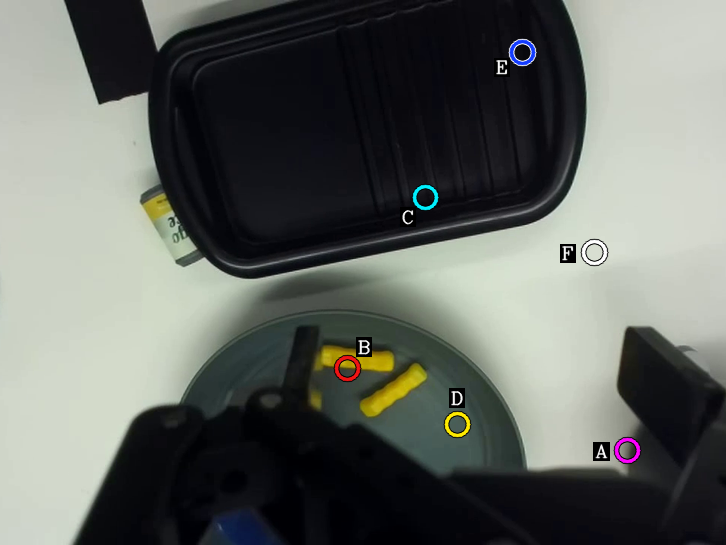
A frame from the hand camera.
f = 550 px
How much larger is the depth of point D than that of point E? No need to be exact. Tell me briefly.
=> Relative to point E, point D is further back by 7 cm.
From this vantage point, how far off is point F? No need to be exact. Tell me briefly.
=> Along the camera's viewing axis, point F is 37 cm out.
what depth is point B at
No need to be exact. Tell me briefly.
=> From the viewpoint of this photo, point B is 40 cm away.
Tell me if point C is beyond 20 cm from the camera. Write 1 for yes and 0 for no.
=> 1
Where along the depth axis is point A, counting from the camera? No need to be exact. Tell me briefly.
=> The depth of point A is 41 cm.
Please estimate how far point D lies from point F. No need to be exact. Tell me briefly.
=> As the crow flies, point D to point F is 15 cm.
